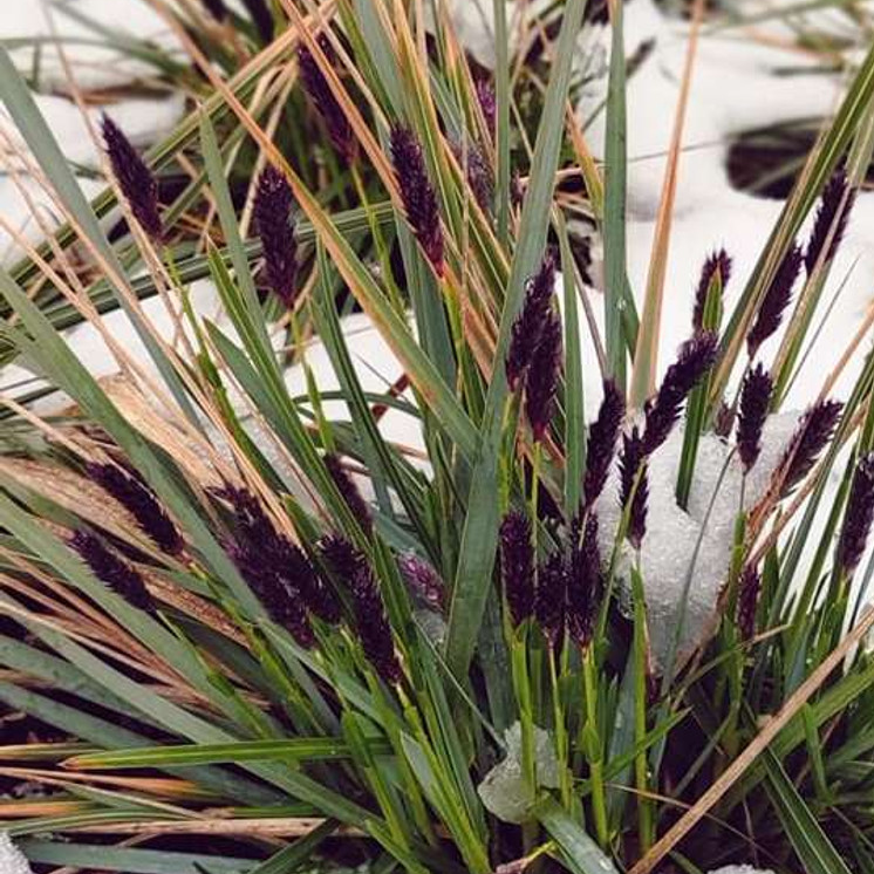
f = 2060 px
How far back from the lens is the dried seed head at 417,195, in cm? 33.1 cm
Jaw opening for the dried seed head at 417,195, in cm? 0.6 cm
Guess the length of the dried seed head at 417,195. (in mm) 25 mm
